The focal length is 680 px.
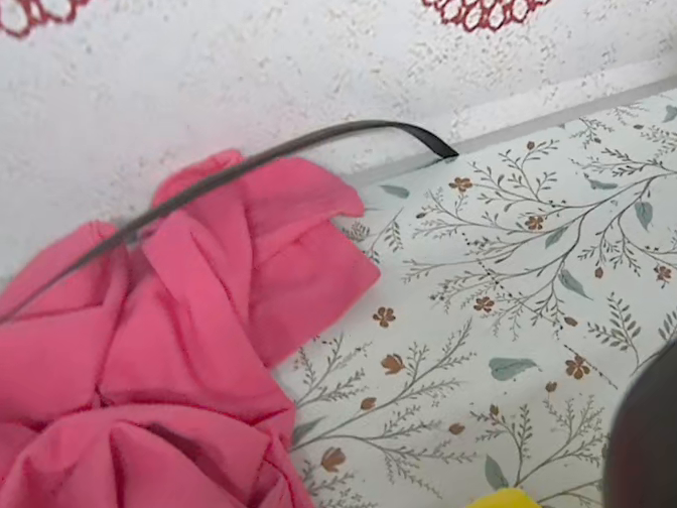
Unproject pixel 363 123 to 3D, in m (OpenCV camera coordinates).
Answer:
(0.023, -0.099, 0.549)

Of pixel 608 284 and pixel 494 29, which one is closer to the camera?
pixel 608 284

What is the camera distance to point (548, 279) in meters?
0.49

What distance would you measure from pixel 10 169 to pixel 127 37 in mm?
138

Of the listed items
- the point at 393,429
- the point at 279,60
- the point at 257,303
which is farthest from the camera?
the point at 279,60

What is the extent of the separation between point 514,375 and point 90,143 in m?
0.36

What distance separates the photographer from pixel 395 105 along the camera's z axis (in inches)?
23.38

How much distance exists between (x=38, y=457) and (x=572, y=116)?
1.600 feet

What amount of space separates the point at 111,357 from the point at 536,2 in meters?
0.41

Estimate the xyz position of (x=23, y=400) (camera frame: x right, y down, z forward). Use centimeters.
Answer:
(-17.2, 7.7, 42.2)

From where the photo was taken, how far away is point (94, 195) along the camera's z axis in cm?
59.3

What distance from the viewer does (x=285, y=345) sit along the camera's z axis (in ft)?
1.58

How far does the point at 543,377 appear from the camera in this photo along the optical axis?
17.15 inches

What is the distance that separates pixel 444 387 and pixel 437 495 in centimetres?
6.9

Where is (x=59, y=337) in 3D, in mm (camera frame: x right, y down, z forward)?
(-158, 45, 434)

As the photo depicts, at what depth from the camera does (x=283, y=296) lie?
1.641ft

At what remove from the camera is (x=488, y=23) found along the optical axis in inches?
22.01

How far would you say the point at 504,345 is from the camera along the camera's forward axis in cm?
45.8

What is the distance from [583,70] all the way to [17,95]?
46.6 cm

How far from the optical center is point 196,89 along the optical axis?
550mm

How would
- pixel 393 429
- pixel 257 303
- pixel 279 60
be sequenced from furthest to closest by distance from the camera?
1. pixel 279 60
2. pixel 257 303
3. pixel 393 429

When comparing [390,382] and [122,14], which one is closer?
[390,382]

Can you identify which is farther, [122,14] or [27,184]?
[27,184]
